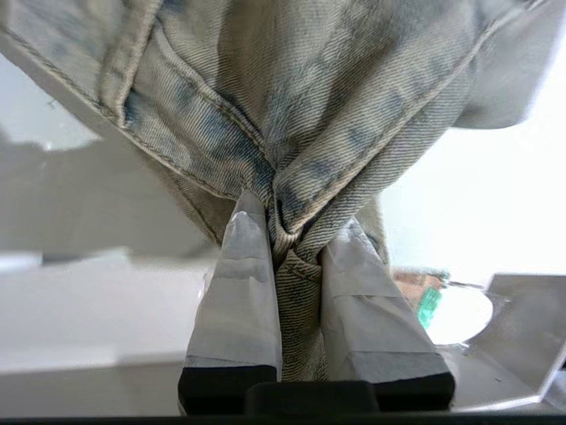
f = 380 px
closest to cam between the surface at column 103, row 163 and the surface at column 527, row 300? the surface at column 103, row 163
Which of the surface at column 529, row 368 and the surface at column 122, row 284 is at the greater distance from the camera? the surface at column 529, row 368
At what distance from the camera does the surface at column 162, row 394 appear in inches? 17.7 inches
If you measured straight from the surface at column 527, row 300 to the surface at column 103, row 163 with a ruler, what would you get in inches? 28.9 inches
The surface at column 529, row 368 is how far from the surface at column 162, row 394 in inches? 24.3 inches
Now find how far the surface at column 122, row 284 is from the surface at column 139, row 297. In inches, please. 1.2 inches
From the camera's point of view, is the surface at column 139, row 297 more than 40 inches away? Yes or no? no
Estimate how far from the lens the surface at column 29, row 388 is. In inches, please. 15.8 inches
